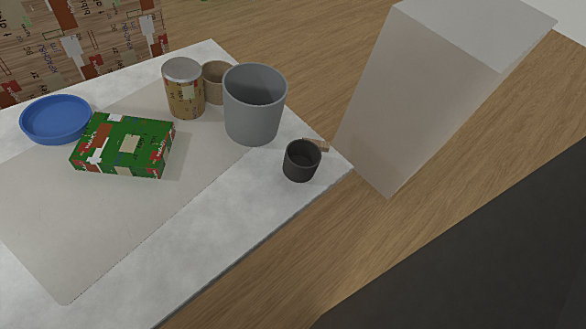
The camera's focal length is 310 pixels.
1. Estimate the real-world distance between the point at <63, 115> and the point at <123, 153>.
17.5 cm
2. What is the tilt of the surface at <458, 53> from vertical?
1°
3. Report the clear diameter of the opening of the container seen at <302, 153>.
6.4 cm
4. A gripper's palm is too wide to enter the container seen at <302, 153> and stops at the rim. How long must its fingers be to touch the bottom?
4.9 cm
